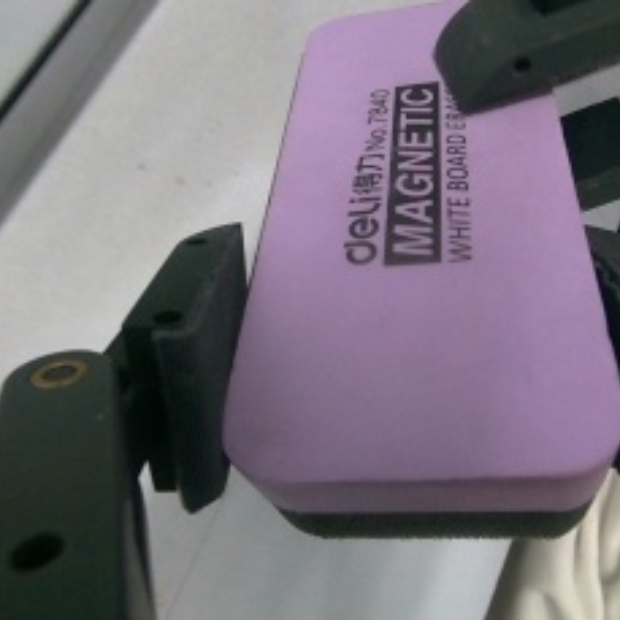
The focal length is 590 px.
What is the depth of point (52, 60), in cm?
16.5
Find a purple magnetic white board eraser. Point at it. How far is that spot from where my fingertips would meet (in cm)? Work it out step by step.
Where the fingertips would meet: pixel (394, 299), depth ≈ 10.8 cm
Purple magnetic white board eraser: pixel (426, 393), depth ≈ 7.6 cm
Forward = object depth − fingertip depth = 7.6 − 10.8 = -3.2 cm
Right of the fingertips ≈ 0.3 cm
Down from the fingertips ≈ 1.4 cm
Straight-line distance = √(forward² + right² + down²) = √((-3.2)² + 0.3² + 1.4²) = 3.5 cm
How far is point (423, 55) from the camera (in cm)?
11.4
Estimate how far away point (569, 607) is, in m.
0.231
